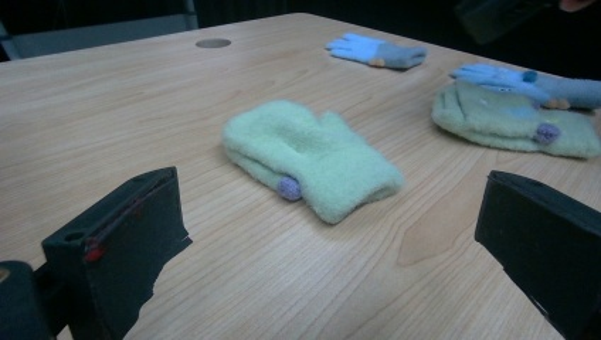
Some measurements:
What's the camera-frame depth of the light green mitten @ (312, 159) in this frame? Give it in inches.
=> Its depth is about 7.5 in.
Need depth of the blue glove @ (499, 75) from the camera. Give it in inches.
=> Around 13.1 in.
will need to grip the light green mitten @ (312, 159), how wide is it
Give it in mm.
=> It measures about 107 mm.
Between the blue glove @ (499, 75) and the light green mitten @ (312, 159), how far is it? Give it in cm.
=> Best guess: 27.1 cm.
